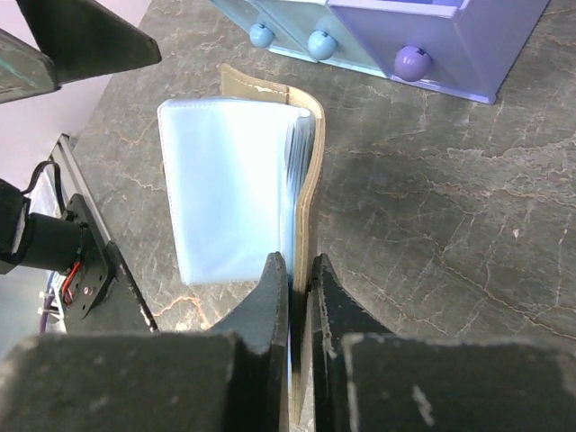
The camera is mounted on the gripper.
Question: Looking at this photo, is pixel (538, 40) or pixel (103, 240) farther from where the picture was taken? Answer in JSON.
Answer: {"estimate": "pixel (103, 240)"}

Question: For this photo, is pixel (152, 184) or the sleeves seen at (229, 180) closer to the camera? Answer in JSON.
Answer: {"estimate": "sleeves seen at (229, 180)"}

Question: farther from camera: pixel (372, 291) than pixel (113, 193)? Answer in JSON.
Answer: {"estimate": false}

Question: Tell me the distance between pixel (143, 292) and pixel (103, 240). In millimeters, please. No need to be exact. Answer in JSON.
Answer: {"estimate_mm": 126}

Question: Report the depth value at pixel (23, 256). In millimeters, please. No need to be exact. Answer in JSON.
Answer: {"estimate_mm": 434}

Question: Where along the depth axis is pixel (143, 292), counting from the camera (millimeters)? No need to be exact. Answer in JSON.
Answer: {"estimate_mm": 385}

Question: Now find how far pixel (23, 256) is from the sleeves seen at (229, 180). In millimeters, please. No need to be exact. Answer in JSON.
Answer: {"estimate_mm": 370}

